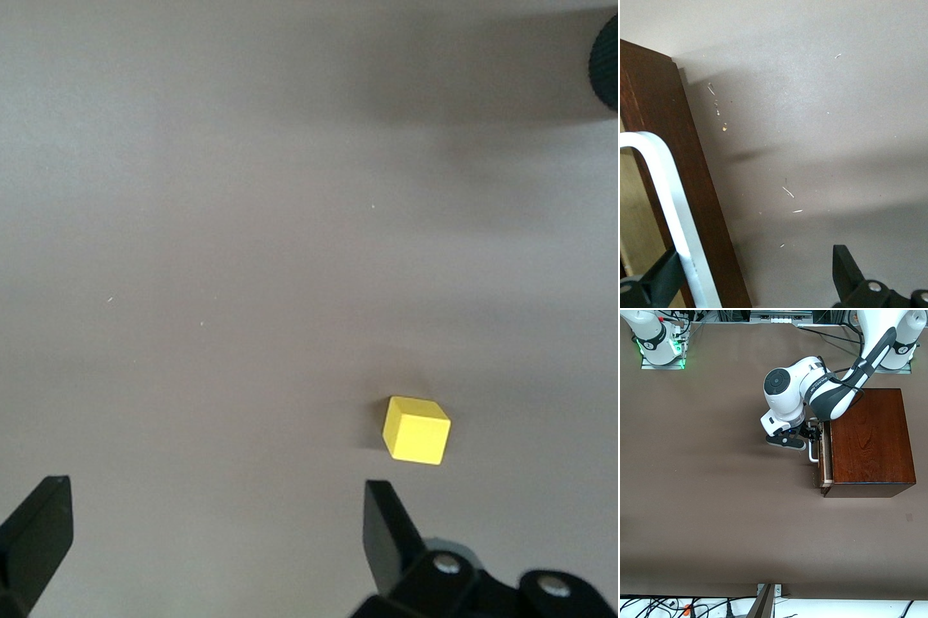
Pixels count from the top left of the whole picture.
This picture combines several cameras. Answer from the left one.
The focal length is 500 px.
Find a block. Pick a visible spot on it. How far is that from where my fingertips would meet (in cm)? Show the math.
Where the fingertips would meet: pixel (222, 492), depth ≈ 16.4 cm
Block: pixel (416, 429), depth ≈ 49.1 cm
Forward = object depth − fingertip depth = 49.1 − 16.4 = 32.7 cm
Right of the fingertips ≈ 17.0 cm
Down from the fingertips ≈ 5.7 cm
Straight-line distance = √(forward² + right² + down²) = √(32.7² + 17.0² + 5.7²) = 37.3 cm
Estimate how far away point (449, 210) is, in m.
0.487
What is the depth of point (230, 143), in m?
0.482
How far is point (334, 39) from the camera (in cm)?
45.7
